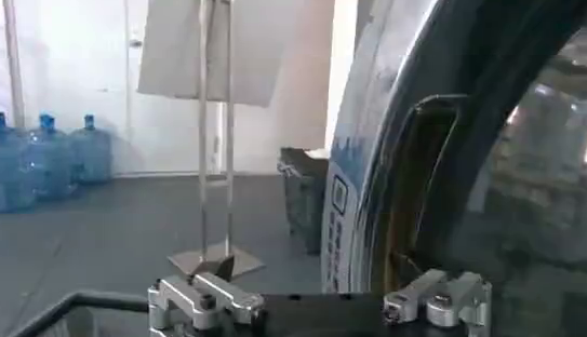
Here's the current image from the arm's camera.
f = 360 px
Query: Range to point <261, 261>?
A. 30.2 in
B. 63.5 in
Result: B. 63.5 in
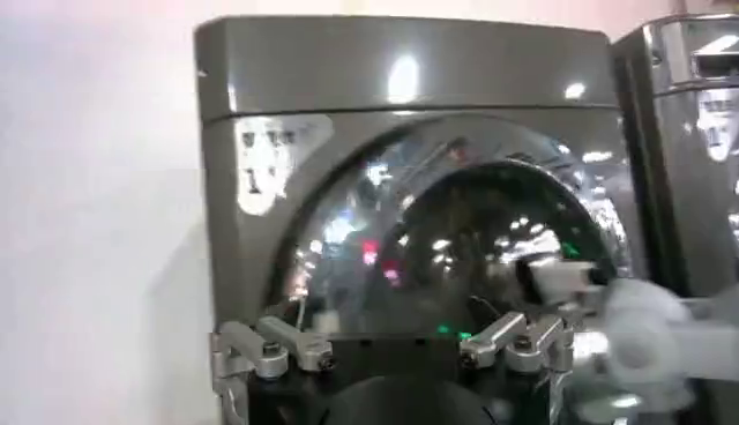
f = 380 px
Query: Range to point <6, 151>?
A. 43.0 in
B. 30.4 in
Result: A. 43.0 in
